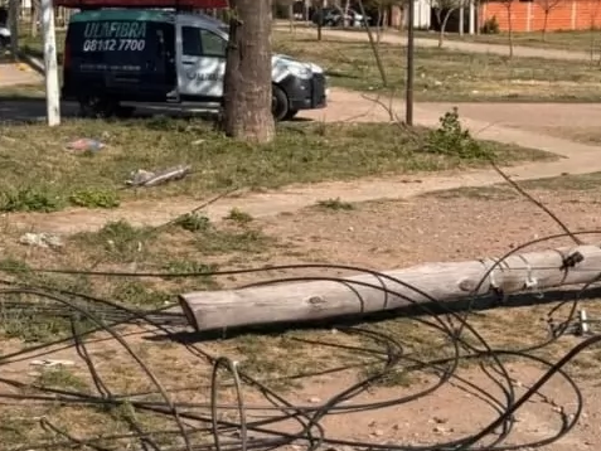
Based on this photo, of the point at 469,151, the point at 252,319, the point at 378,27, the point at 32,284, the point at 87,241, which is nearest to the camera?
the point at 252,319

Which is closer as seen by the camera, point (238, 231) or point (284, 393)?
point (284, 393)

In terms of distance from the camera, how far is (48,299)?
8.23 m

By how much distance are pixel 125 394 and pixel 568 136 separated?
15.0 metres

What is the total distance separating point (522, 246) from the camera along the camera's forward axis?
33.7 ft

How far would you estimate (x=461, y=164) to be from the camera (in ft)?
53.3

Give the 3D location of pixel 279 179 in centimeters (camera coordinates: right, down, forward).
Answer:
(-24, -51, 1464)

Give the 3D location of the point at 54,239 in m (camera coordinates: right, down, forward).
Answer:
(-1.96, 0.12, 10.50)

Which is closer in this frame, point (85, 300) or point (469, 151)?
point (85, 300)

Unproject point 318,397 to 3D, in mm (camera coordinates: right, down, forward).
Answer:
(90, 883, 6783)

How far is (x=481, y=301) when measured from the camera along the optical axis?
8731 millimetres

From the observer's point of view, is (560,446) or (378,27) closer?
(560,446)

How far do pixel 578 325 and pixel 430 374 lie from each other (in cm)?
141

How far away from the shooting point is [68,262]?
9735mm

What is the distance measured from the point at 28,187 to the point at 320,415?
293 inches

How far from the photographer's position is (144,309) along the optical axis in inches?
333

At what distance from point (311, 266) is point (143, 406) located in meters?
3.22

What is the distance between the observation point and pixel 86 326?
790 centimetres

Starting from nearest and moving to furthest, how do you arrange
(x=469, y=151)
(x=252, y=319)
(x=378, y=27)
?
1. (x=252, y=319)
2. (x=469, y=151)
3. (x=378, y=27)

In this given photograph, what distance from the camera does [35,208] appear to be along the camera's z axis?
12.1m

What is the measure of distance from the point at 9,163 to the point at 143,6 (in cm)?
840

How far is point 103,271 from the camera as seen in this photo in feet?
31.2

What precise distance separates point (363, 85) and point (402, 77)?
3.53 meters
